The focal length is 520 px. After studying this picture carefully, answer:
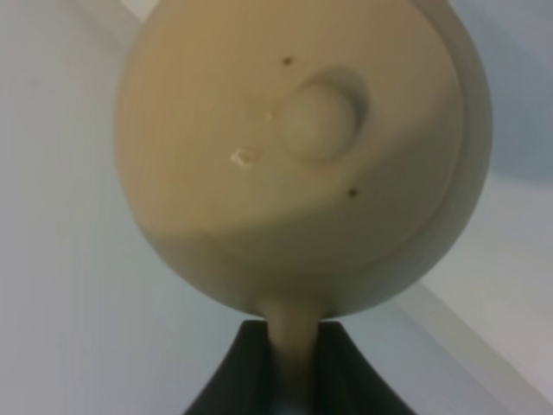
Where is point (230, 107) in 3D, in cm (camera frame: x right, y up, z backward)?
(-0.7, 1.6, -8.7)

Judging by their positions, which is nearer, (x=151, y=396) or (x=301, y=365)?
(x=301, y=365)

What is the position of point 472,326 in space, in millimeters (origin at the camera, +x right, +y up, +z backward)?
(122, -75, -328)

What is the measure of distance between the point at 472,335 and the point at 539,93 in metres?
0.17

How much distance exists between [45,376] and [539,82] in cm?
31.0

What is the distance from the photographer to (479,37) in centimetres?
20.4

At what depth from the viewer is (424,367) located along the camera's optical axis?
12.99 inches

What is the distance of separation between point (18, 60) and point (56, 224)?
9.8cm

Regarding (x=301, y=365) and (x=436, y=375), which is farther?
(x=436, y=375)

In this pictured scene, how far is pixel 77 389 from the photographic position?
331 millimetres

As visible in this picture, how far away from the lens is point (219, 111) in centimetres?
8.7

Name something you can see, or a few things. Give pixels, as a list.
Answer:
- handle (293, 346)

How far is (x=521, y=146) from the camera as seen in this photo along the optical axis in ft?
0.74

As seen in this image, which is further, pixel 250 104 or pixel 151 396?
pixel 151 396

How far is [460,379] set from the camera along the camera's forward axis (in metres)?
0.34

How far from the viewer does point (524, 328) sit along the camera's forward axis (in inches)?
11.88

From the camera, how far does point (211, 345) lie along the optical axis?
366mm

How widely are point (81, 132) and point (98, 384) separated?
15.8cm
